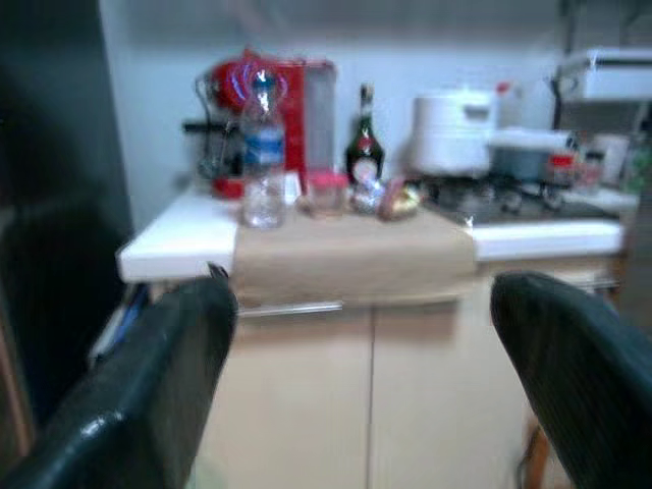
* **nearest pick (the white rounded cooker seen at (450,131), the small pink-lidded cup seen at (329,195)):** The small pink-lidded cup
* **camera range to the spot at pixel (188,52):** 96.5 cm
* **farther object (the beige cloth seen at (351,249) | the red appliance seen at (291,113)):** The red appliance
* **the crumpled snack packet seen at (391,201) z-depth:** 66.1 cm
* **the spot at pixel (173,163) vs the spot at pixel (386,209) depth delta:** 36.4 cm
